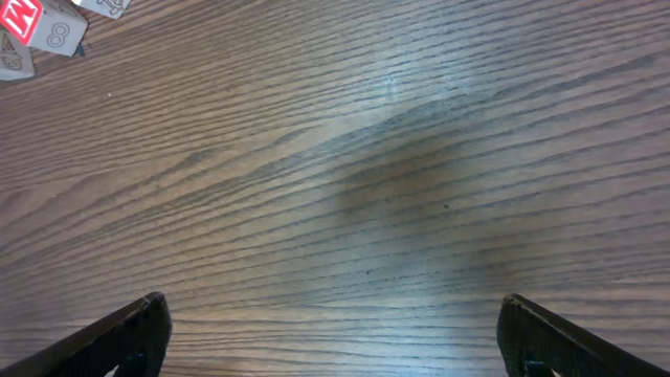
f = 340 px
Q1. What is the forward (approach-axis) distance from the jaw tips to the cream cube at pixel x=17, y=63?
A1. I'd say 19.9 cm.

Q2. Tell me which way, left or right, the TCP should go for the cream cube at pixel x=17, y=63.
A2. left

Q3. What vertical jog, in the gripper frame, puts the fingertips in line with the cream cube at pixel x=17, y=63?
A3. The gripper should go 5.0 cm up.

